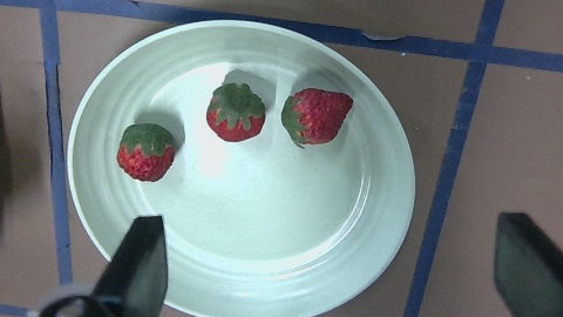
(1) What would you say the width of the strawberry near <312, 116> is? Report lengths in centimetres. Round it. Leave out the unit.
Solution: 3
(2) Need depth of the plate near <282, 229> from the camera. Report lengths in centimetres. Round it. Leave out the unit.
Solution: 34
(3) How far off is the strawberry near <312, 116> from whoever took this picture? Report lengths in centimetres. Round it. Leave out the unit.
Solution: 28
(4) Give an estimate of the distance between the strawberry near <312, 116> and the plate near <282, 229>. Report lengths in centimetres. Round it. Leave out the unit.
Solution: 10
